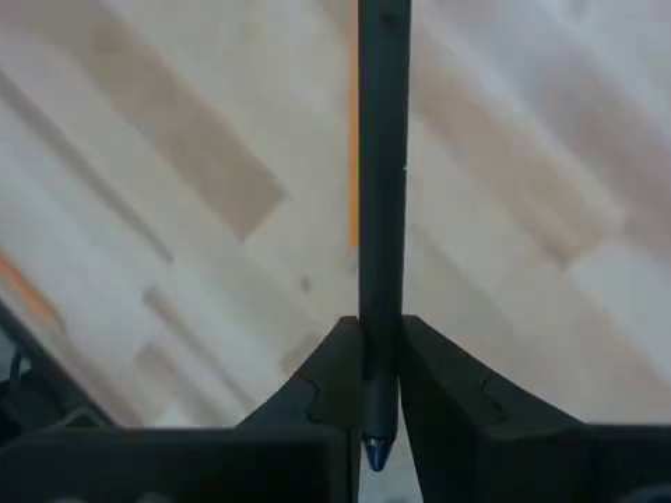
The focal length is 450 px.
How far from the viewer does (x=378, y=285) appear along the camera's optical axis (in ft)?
0.312

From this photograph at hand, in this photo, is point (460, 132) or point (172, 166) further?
point (172, 166)

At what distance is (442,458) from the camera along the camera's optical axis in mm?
74

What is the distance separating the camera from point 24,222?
33.4 cm

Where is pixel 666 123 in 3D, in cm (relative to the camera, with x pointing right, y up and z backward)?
(17.2, 6.7, -23.4)

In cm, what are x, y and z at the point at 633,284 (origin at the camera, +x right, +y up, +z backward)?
(16.7, -1.8, -25.1)

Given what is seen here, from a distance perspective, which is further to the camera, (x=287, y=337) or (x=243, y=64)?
(x=287, y=337)

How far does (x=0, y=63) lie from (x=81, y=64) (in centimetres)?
6.6

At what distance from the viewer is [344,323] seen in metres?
0.101

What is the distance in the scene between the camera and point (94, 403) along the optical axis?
1.148ft

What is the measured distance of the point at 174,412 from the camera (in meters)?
0.335

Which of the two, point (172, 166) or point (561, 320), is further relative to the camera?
point (172, 166)

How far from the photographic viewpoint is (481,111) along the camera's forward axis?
0.253 m

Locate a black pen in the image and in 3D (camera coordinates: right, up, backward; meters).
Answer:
[379, 169], at (0.009, 0.016, -0.090)

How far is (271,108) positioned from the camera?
0.912 feet

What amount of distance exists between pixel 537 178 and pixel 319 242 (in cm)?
13.2

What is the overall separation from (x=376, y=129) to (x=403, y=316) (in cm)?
4.2

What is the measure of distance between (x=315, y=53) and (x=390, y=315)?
8.46 inches
